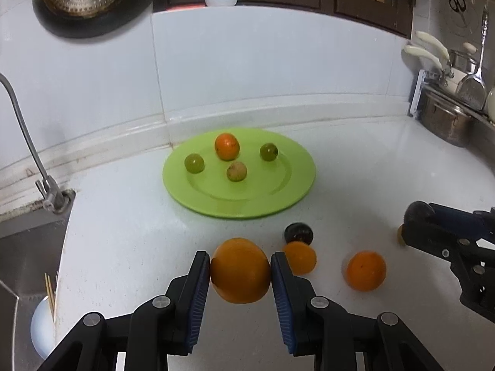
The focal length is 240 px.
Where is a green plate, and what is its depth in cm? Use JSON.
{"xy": [281, 187], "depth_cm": 31.4}
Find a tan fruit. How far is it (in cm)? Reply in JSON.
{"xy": [236, 171], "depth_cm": 31.7}
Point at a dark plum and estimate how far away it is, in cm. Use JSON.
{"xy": [298, 233], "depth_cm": 23.4}
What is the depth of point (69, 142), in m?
0.351
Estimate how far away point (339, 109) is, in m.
0.501
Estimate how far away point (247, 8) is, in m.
0.313
